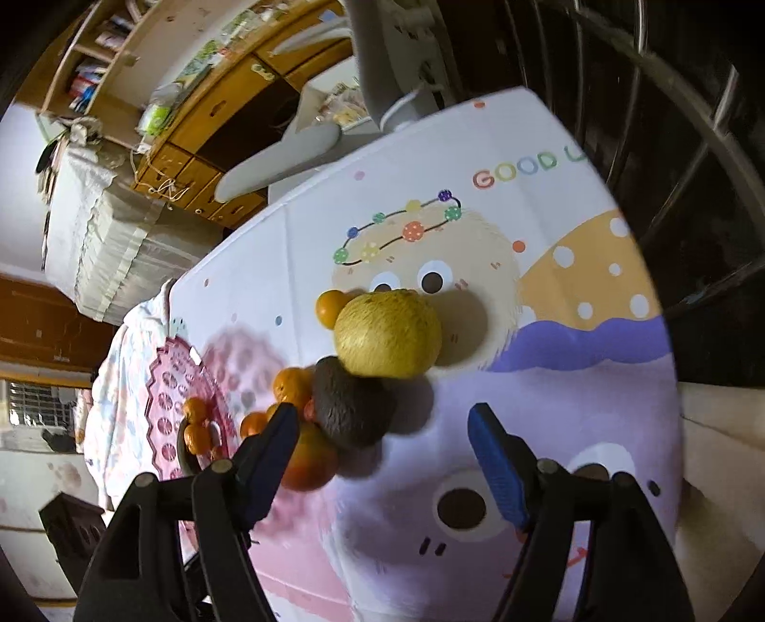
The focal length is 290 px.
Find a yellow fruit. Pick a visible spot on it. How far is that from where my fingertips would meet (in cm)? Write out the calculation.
Where the fingertips would meet: at (386, 410), depth ~ 12.9 cm
Yellow fruit: at (386, 333), depth ~ 17.2 cm
Forward = object depth - fingertip depth = 17.2 - 12.9 = 4.3 cm
Right of the fingertips ~ 0.0 cm
Down from the fingertips ~ -3.4 cm
Total distance = sqrt(forward**2 + right**2 + down**2) = sqrt(4.3**2 + 0.0**2 + (-3.4)**2) = 5.5 cm
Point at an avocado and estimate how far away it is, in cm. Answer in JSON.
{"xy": [354, 409], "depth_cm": 19.1}
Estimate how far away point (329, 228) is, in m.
0.288
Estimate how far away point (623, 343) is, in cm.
15.8
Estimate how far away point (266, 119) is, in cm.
113.0
